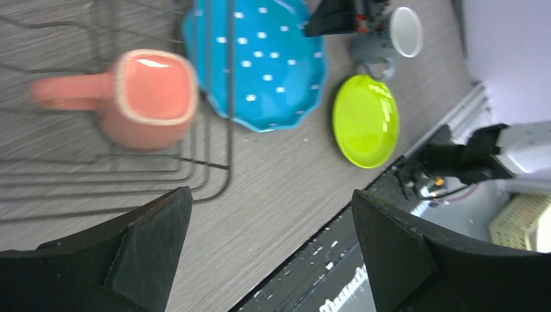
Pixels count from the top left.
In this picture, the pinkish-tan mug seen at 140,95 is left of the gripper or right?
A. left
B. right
A
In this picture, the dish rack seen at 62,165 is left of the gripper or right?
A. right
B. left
B
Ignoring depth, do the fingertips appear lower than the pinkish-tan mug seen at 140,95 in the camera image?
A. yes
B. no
A
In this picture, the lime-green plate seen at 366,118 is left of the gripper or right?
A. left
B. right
B
